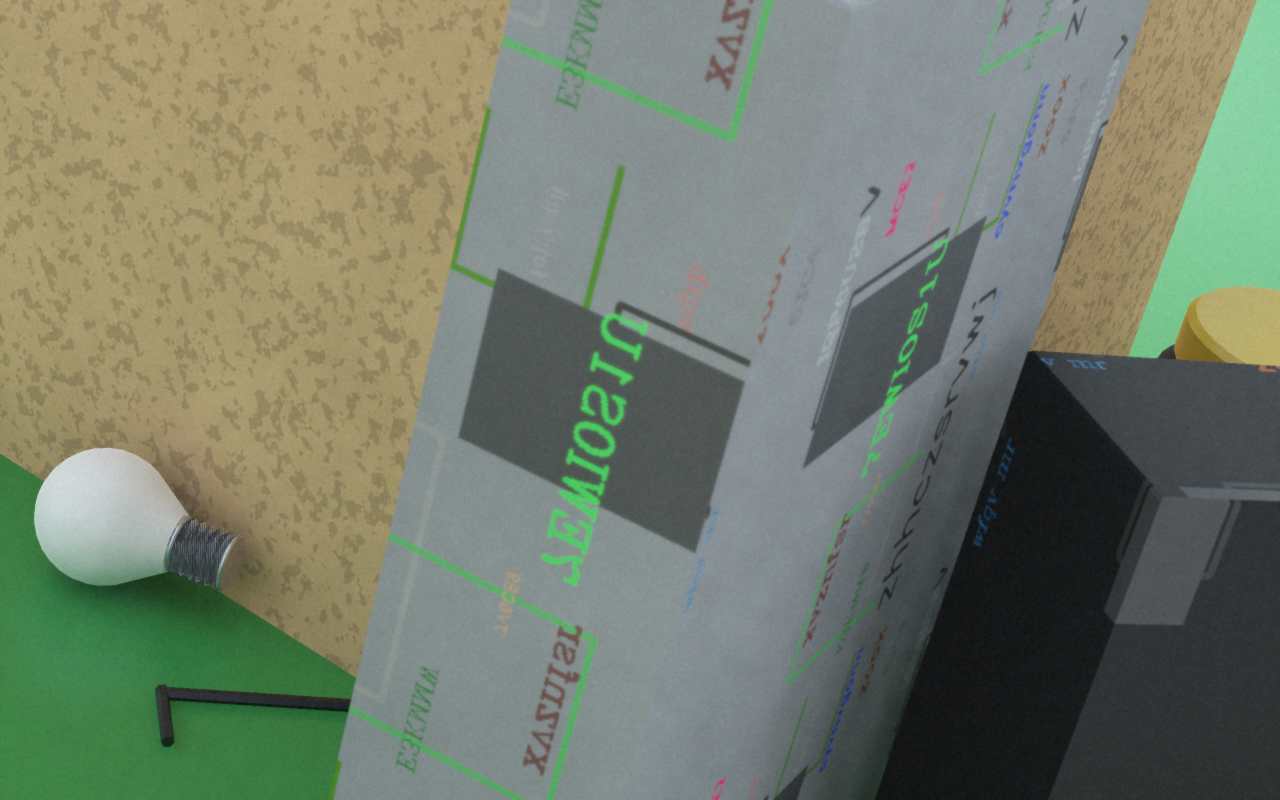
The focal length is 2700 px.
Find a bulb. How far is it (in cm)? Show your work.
Pixel: (126, 525)
Edges: (137, 578), (142, 459)
Size in the image = √((142 - 137)² + (578 - 459)²) = 119 px
Physical size ≈ 3.3 cm
Depth = focal length · physical size / size in the image = 2700 · 3.3 / 119 = 74.9 cm
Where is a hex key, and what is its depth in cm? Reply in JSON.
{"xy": [235, 699], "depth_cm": 72.7}
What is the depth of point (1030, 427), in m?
0.613
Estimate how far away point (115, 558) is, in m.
0.744
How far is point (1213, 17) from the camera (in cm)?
94.3
